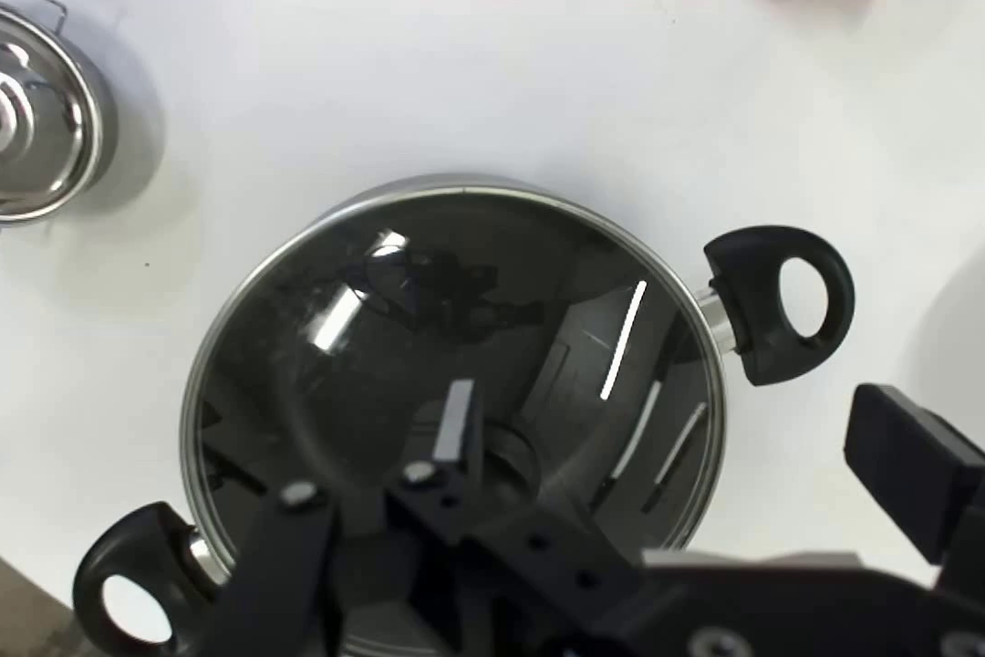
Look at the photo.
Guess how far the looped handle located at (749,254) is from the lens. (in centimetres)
30.6 centimetres
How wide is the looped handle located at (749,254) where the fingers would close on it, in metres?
0.056 metres
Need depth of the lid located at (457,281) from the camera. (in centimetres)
32.9 centimetres
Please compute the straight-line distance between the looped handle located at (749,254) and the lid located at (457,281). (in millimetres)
139 millimetres
